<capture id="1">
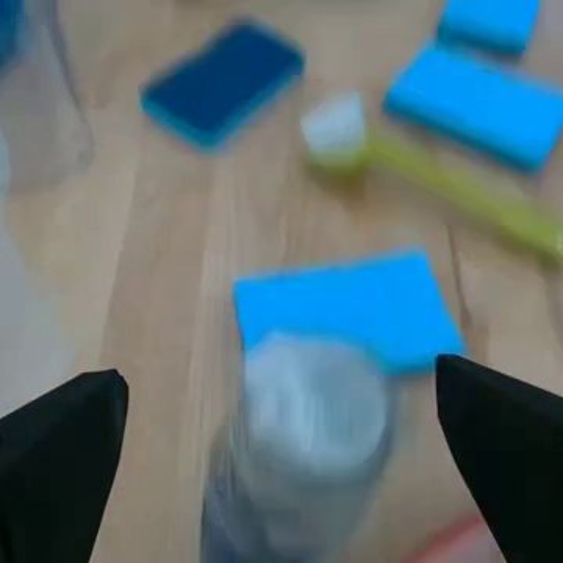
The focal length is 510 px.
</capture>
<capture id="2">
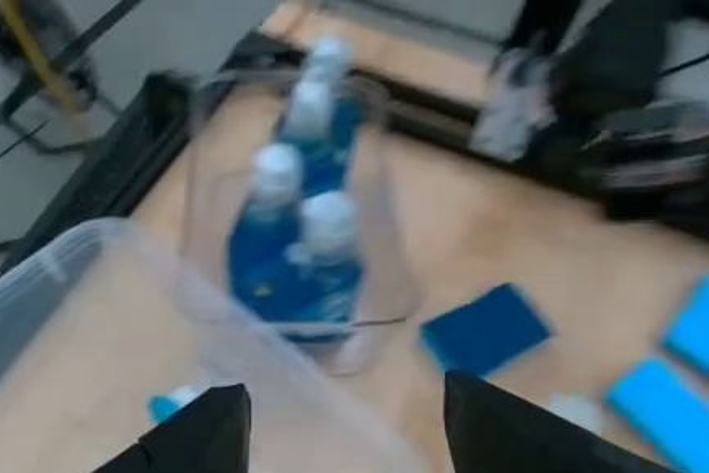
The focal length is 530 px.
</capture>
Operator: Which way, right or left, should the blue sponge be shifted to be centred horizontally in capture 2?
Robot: left
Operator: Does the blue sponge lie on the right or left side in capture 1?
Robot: right
